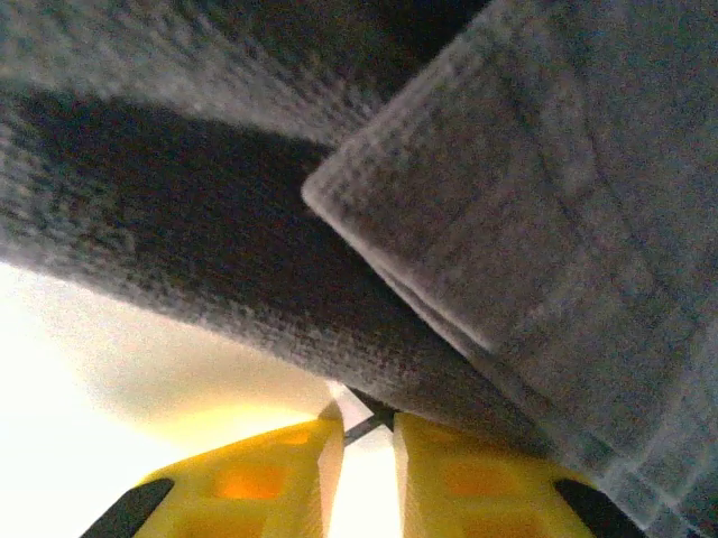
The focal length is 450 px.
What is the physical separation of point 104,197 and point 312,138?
0.026 m

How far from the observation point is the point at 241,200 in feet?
0.192

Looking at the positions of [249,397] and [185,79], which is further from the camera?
[249,397]

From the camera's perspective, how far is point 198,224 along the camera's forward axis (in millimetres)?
57

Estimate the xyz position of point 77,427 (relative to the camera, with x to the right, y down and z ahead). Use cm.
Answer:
(-5.1, 2.8, 8.0)

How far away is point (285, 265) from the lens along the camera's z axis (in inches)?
2.44

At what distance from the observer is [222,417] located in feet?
0.284

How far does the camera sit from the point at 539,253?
0.242ft

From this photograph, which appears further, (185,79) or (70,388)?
(70,388)

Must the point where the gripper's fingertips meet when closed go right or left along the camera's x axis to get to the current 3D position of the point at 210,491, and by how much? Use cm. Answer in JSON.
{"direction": "left", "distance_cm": 2.2}

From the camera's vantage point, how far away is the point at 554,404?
0.275ft

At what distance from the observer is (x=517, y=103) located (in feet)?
0.196

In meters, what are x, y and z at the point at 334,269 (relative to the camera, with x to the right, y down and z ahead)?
(-0.003, 0.000, 0.066)

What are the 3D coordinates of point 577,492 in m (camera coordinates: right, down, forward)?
(0.031, 0.031, 0.061)

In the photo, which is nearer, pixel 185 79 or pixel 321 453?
pixel 185 79

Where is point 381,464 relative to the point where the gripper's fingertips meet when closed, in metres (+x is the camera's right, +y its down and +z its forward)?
(0.004, 0.009, 0.005)

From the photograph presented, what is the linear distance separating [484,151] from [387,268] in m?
0.021

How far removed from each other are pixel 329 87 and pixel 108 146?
2.7cm

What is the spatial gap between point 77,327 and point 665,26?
9.9 centimetres

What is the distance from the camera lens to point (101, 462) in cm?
8.5

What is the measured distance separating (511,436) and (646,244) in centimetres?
4.3

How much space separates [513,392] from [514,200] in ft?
0.115

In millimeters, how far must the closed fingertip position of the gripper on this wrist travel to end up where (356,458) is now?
7

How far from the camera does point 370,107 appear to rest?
0.057m
